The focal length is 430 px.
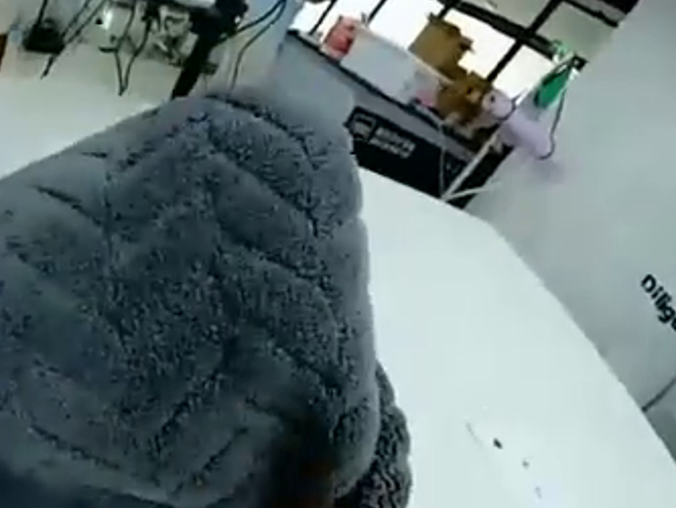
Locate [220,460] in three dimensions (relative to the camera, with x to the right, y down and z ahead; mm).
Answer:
(-30, 49, 93)

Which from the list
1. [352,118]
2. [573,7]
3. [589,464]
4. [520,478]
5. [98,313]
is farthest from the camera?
[573,7]

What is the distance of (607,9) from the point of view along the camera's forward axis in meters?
2.652

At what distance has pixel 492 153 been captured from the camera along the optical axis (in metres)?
2.514

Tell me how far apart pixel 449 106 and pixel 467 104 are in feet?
0.383

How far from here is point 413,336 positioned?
38.0 cm

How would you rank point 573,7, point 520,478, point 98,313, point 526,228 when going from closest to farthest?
point 98,313 → point 520,478 → point 526,228 → point 573,7

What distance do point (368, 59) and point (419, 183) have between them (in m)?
0.827

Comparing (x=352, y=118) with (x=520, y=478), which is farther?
(x=352, y=118)

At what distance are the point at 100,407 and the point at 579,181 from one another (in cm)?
281.6

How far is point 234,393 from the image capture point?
3.73 inches

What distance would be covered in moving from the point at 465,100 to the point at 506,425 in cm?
251.8

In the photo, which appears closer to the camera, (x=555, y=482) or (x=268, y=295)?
(x=268, y=295)

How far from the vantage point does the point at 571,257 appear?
2413 mm

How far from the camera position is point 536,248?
8.355 ft

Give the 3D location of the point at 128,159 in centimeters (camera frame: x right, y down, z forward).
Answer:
(-5.2, -2.5, 9.7)

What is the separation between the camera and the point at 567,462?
14.11 inches

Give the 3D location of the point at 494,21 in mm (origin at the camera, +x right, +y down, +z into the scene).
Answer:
(1425, -2307, 3504)

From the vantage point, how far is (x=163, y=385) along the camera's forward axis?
0.091 m

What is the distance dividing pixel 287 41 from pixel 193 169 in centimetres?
260.6

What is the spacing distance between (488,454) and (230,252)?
11.62 inches

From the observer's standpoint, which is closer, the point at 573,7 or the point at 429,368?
the point at 429,368

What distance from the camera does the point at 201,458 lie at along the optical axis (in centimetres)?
9.2
